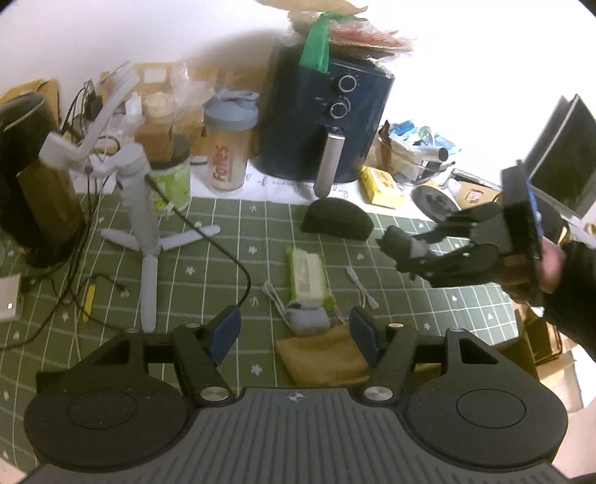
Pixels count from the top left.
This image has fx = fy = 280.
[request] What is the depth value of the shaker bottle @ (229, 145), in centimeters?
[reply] Roughly 42.5 centimeters.
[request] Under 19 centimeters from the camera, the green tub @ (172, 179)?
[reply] no
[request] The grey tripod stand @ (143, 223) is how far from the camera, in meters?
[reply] It's roughly 0.315 meters from the lens.
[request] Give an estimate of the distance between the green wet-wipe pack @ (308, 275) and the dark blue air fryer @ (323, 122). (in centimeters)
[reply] Close to 28.0 centimeters.
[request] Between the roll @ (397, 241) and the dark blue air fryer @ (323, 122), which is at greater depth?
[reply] The dark blue air fryer lies farther out.
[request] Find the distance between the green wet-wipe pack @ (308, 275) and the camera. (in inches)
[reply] Somewhere near 16.3 inches.
